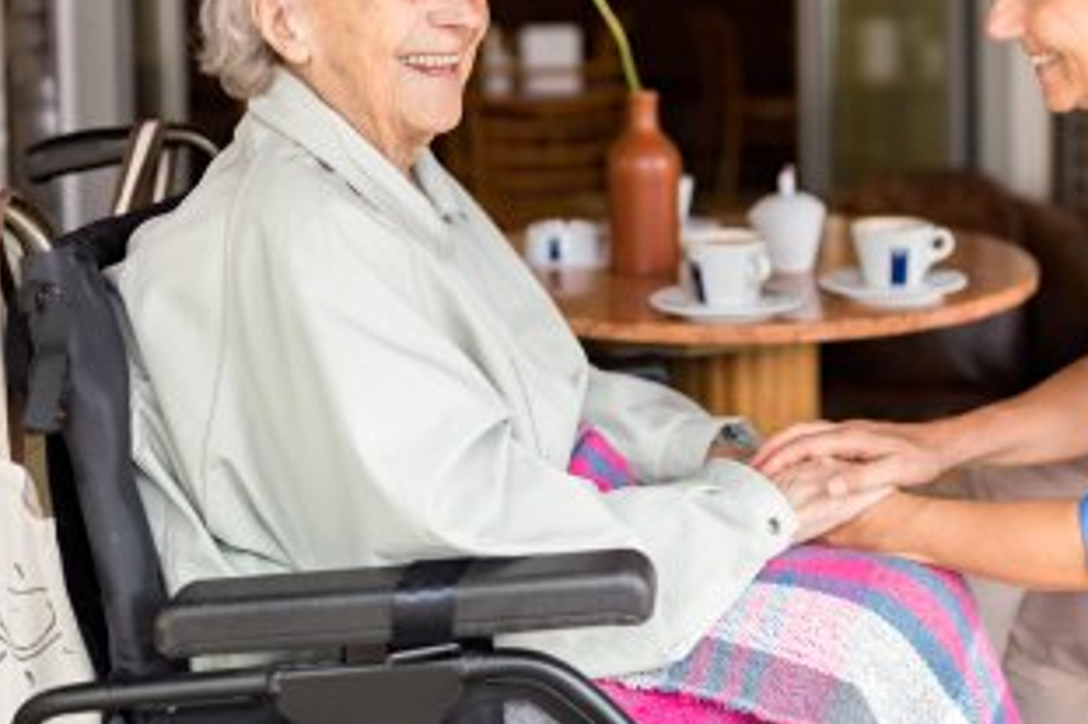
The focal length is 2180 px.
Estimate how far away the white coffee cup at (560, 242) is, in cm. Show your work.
Endpoints: (523, 245), (606, 245)
Actual size ≈ 12.2 cm
Apparent size = 606 - 523 = 83 px
Distance from the camera = focal length × actual size / apparent size = 2180 × 12.2 / 83 = 320.4 cm
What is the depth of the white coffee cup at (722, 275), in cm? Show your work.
Endpoints: (684, 266), (771, 266)
Actual size ≈ 11.1 cm
Apparent size = 771 - 684 = 87 px
Distance from the camera = focal length × actual size / apparent size = 2180 × 11.1 / 87 = 278.1 cm
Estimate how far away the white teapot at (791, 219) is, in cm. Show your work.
Endpoints: (787, 164), (787, 275)
Actual size ≈ 15.9 cm
Apparent size = 275 - 164 = 111 px
Distance from the camera = focal length × actual size / apparent size = 2180 × 15.9 / 111 = 312.3 cm
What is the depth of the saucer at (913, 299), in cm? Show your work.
Endpoints: (819, 287), (966, 287)
Actual size ≈ 19.6 cm
Apparent size = 966 - 819 = 147 px
Distance from the camera = focal length × actual size / apparent size = 2180 × 19.6 / 147 = 290.7 cm
